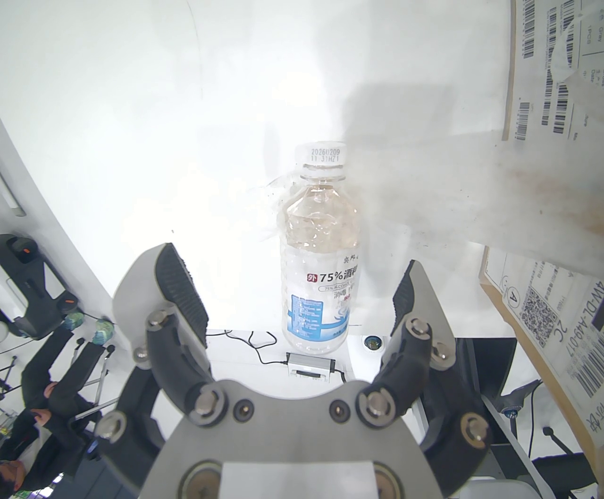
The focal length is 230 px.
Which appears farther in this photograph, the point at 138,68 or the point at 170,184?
the point at 170,184

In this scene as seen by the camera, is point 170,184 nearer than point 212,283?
Yes

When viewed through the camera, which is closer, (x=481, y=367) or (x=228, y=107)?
(x=228, y=107)

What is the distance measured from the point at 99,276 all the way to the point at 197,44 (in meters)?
0.335

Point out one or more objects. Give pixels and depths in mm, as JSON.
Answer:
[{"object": "bottle", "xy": [318, 265], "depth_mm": 164}]

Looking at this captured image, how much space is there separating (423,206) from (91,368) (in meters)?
2.167

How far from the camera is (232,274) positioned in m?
0.263

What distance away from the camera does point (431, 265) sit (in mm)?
207

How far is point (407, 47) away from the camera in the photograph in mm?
133

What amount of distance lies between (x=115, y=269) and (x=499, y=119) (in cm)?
43.8

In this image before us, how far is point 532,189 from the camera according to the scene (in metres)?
0.130

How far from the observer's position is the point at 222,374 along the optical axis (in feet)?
5.053

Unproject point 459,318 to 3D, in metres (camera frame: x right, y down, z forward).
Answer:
(0.175, 0.070, 0.231)

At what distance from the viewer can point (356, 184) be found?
0.599 feet

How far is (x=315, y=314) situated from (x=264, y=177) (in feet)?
0.403

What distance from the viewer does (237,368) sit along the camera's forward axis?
4.825 feet

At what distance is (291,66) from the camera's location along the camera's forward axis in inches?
5.93

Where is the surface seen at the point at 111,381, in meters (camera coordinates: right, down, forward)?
(-1.613, 1.145, 1.882)
